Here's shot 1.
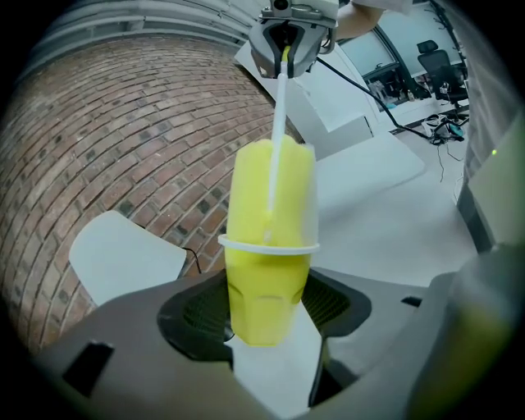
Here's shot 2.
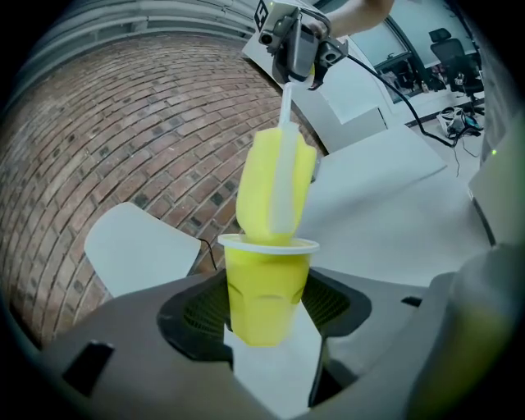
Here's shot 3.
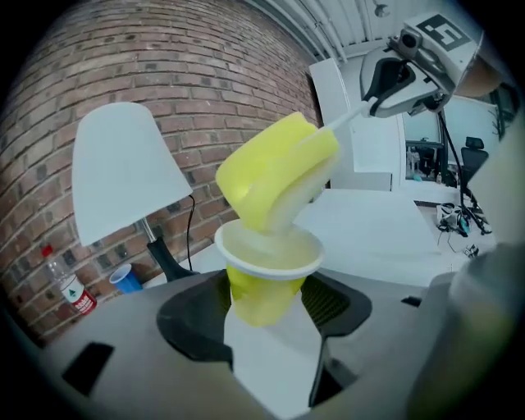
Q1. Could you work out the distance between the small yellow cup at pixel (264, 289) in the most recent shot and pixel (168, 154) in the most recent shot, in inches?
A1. 9.6 in

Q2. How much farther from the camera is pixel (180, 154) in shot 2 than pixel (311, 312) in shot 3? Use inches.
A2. 12.2 in

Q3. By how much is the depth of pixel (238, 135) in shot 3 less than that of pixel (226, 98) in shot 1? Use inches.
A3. 6.4 in

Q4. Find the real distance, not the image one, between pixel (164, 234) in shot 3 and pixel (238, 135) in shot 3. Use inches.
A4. 17.2 in

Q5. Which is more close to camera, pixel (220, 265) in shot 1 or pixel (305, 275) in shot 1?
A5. Pixel (305, 275) in shot 1

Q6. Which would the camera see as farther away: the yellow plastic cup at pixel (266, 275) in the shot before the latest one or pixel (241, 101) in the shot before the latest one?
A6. Pixel (241, 101) in the shot before the latest one

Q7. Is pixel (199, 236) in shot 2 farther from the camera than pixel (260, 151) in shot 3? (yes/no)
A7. Yes

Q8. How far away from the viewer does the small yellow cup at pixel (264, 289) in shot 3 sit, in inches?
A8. 2.5 in

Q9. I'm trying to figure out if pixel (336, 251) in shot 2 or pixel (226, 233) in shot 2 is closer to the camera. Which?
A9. Pixel (336, 251) in shot 2

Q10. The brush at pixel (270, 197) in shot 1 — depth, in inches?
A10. 2.6 in

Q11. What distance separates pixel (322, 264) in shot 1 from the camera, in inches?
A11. 9.3 in

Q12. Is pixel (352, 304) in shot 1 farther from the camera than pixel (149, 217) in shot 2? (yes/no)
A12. No

